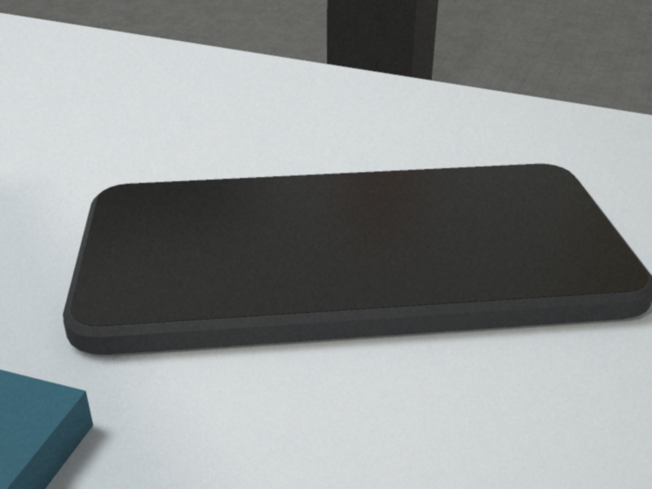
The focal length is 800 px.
The distance from the camera to the phone near (345, 258) comes out to 20.3 cm.
The distance from the camera to the point at (196, 488) comes out to 15.3 cm.
The distance from the camera to the point at (460, 63) comes out to 242.6 cm.
The distance from the camera to the point at (361, 319) comes out to 18.5 cm.
The distance from the camera to the point at (200, 182) comes out to 23.5 cm.
The distance from the camera to the point at (623, 81) comes out to 231.6 cm.
The distance of the phone near (345, 258) from the point at (604, 232) is about 7.0 cm.
In camera coordinates, the point at (604, 232) has a depth of 21.4 cm.
